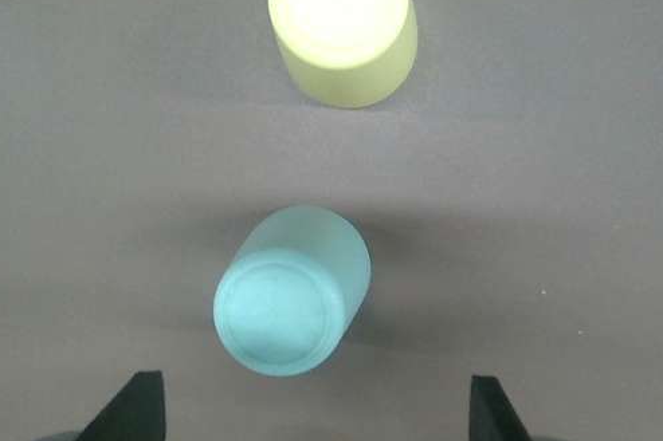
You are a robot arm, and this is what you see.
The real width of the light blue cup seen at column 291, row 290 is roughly 57 mm.
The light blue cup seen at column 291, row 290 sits 215 mm from the camera.
